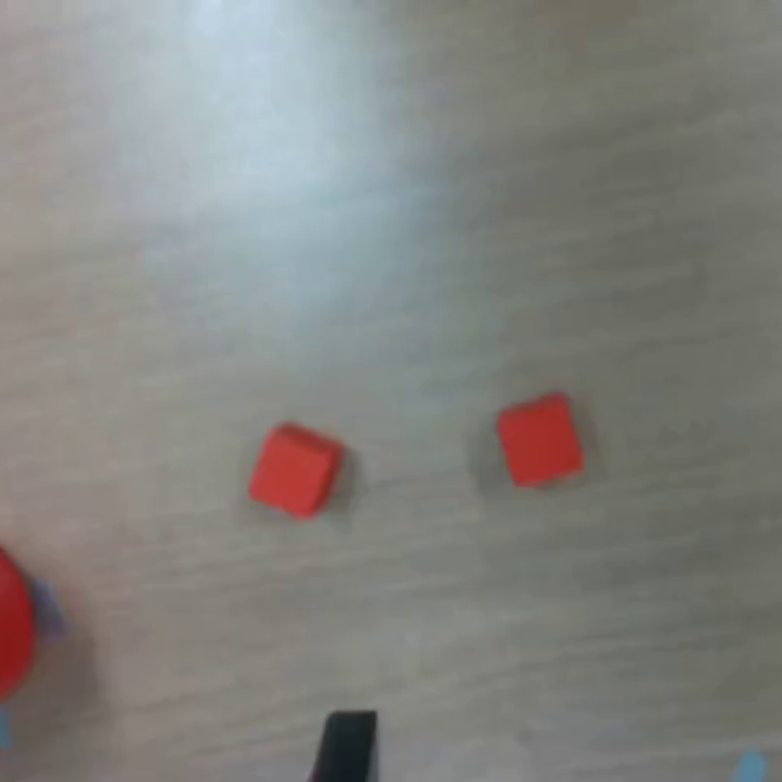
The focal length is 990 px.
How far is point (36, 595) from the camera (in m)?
0.41
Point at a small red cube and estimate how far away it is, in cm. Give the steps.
Pixel: (538, 430)
Endpoints: (529, 401), (551, 480)
Apparent size = sqrt((551 - 529)^2 + (480 - 401)^2) = 82 px
Real size: about 2.9 cm
Depth = focal length * real size / apparent size = 990 * 2.9 / 82 = 35.0 cm
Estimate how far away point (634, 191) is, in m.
0.36
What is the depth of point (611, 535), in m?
0.38
